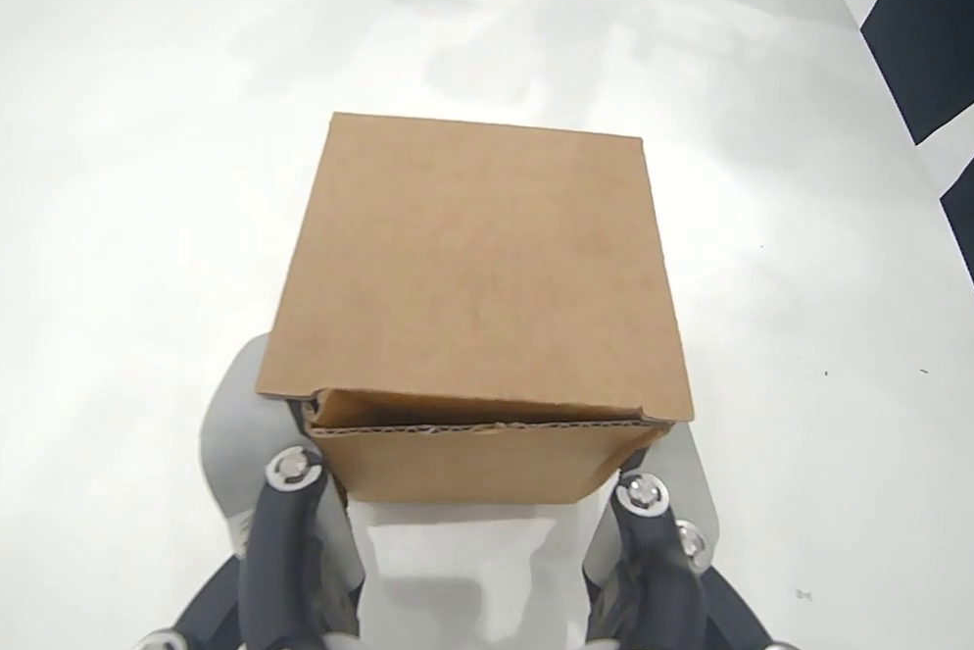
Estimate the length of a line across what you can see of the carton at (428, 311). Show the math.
Real span ≈ 8.3 cm
Endpoints: (281, 302), (677, 327)
Span in the image = sqrt((677 - 281)^2 + (327 - 302)^2) = 397 px
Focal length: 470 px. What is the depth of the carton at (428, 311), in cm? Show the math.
Depth = focal length * real span / span in the image = 470 * 8.3 / 397 = 9.8 cm
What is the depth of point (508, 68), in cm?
26.1
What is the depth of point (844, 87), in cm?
28.8
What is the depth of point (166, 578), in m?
0.144
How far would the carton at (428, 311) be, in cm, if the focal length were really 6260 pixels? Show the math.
Depth = focal length * real span / span in the image = 6260 * 8.3 / 397 = 130.9 cm
